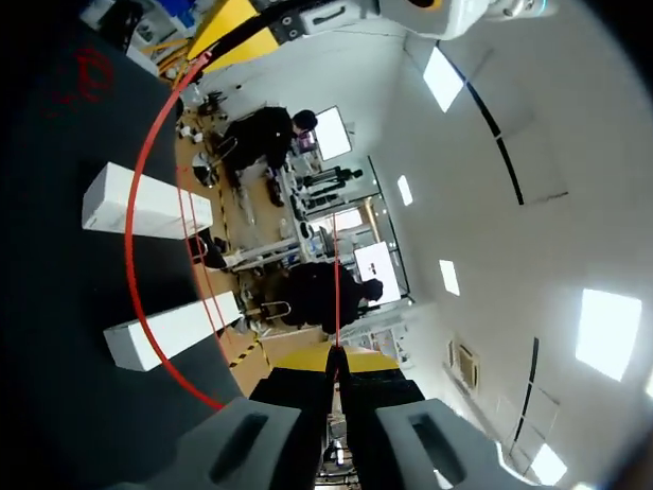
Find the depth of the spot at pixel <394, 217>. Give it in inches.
approximately 212.7 inches

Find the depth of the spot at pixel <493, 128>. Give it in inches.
approximately 52.2 inches

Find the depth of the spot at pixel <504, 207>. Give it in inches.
approximately 62.8 inches

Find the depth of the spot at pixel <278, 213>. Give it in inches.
approximately 159.5 inches

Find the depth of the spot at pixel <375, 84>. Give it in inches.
approximately 111.2 inches

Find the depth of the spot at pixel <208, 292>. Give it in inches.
approximately 61.0 inches

